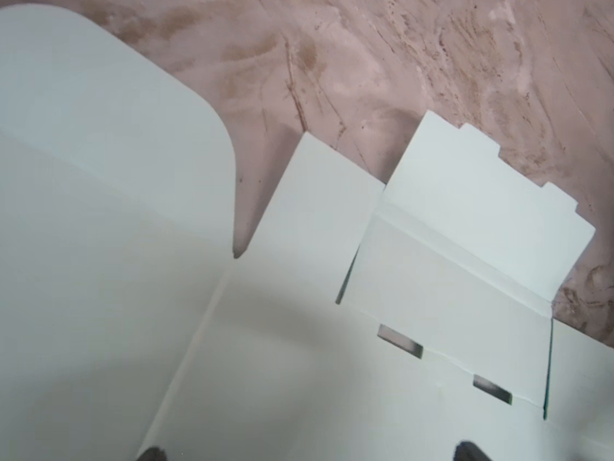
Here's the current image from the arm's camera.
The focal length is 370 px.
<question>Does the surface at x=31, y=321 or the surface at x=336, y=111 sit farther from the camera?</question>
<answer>surface at x=336, y=111</answer>
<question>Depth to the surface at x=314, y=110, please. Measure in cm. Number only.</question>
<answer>15.5</answer>
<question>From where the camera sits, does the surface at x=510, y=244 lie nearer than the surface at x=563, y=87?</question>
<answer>yes</answer>
